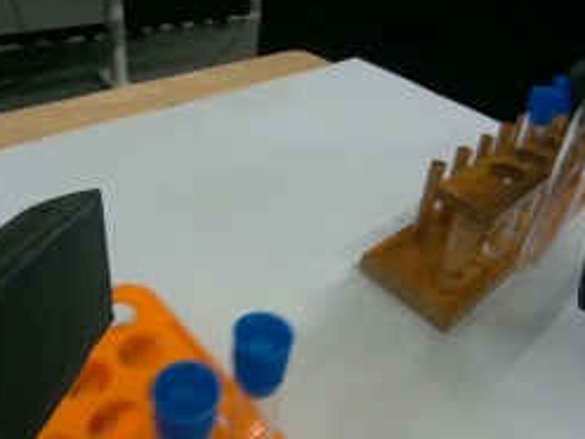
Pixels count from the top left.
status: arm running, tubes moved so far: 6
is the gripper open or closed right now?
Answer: it's open
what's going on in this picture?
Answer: a gripper is over a white-covered table with a wooden test tube rack and an orange rack, both holding blue-capped tubes.
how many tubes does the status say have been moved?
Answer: 6 tubes
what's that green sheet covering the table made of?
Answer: the table covering is white, not green, and i can't tell for sure what it's made of.
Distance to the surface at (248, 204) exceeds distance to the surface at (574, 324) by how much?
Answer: 5.8 centimetres.
